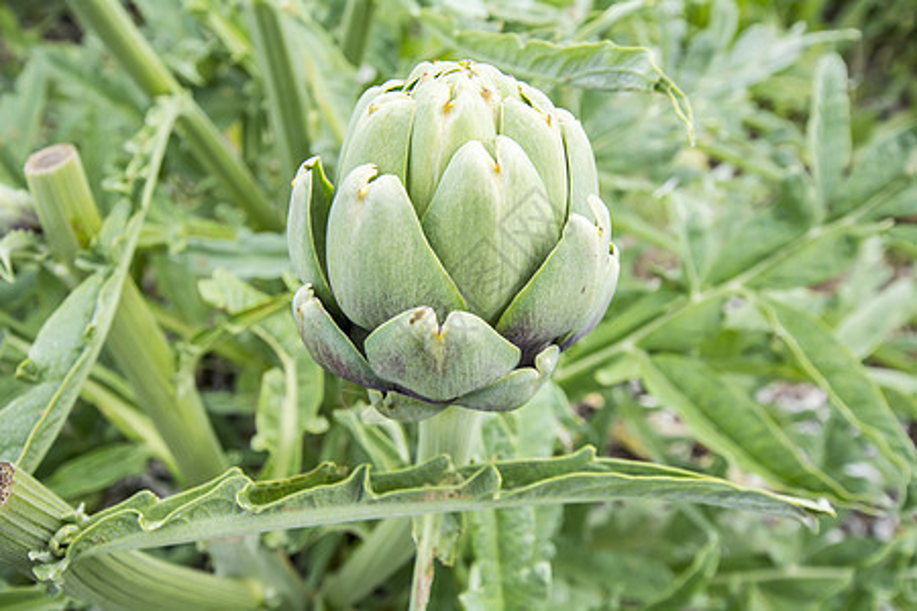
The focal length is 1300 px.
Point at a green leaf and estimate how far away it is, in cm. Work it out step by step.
Pixel: (408, 497)
Edges: (72, 534), (824, 504)
Apparent size = sqrt((824 - 72)^2 + (534 - 504)^2) = 753 px
Actual size ≈ 22.7 cm
Distance from the camera = focal length * actual size / apparent size = 1300 * 22.7 / 753 = 39.2 cm
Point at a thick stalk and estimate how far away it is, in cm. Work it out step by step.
Pixel: (131, 316)
Edges: (37, 153), (208, 475)
Apparent size = sqrt((208 - 37)^2 + (475 - 153)^2) = 365 px
Actual size ≈ 13.4 cm
Distance from the camera = focal length * actual size / apparent size = 1300 * 13.4 / 365 = 47.7 cm
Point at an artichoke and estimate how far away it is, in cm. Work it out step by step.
Pixel: (451, 241)
Edges: (394, 416), (504, 74)
Apparent size = sqrt((504 - 394)^2 + (416 - 74)^2) = 359 px
Actual size ≈ 9.8 cm
Distance from the camera = focal length * actual size / apparent size = 1300 * 9.8 / 359 = 35.5 cm
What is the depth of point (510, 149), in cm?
34.6
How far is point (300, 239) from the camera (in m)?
0.37
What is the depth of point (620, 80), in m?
0.41
